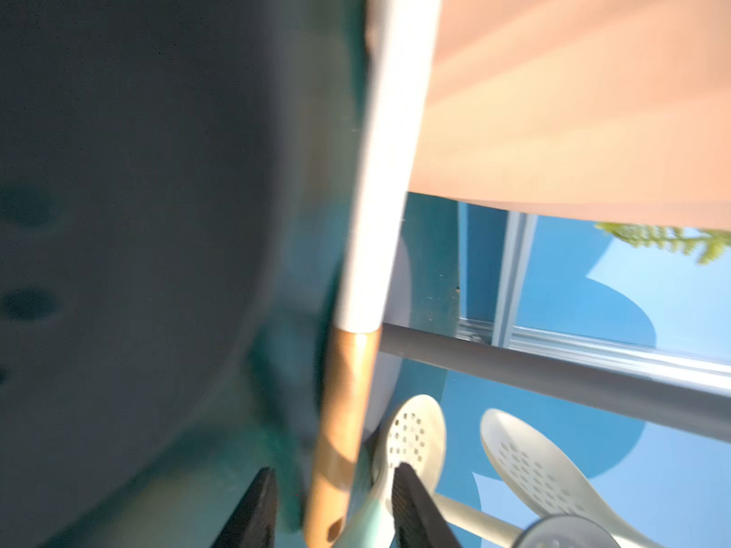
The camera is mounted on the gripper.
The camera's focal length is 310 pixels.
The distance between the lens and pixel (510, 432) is 0.283 meters.
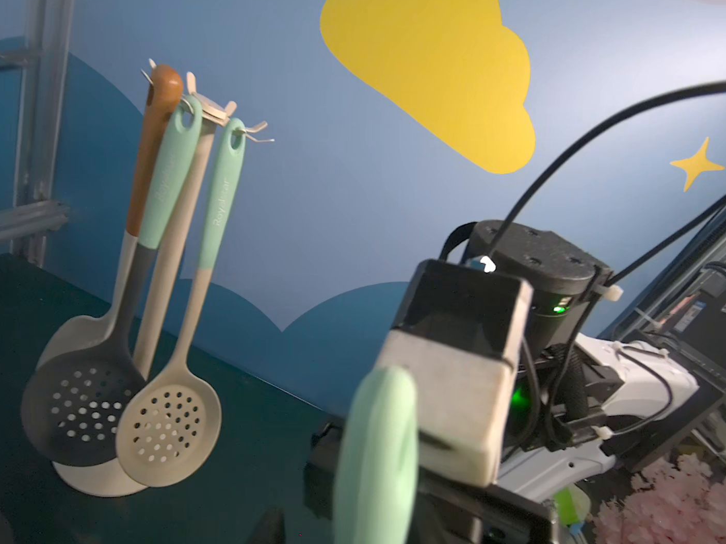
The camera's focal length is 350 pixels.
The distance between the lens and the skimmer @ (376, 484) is 0.068 meters.
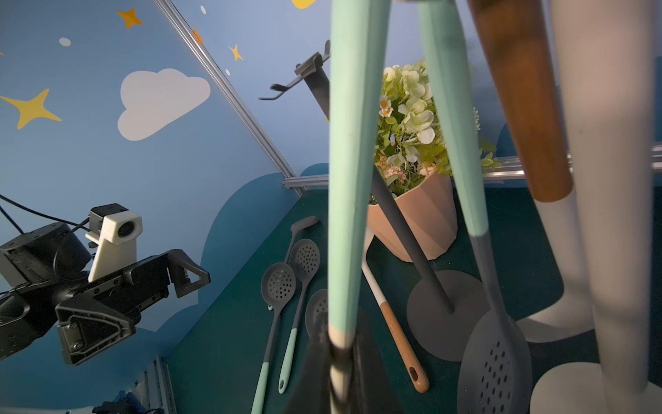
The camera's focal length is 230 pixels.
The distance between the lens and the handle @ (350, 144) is 0.049 meters.
